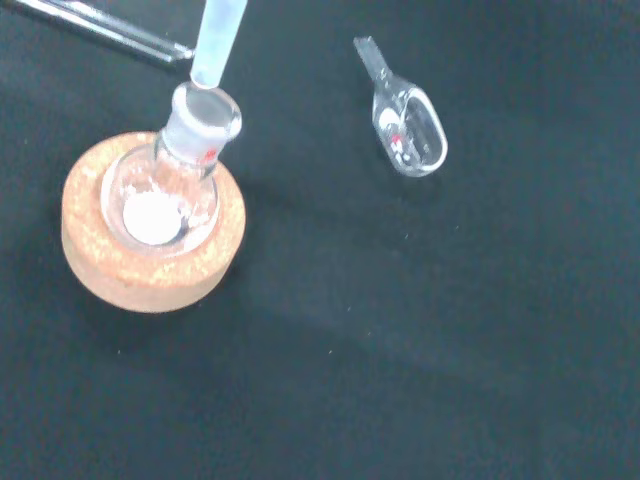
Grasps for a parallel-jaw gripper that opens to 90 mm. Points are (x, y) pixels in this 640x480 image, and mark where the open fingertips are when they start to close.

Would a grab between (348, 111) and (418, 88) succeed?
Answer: Yes

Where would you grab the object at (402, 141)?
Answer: [[362, 128], [439, 115]]

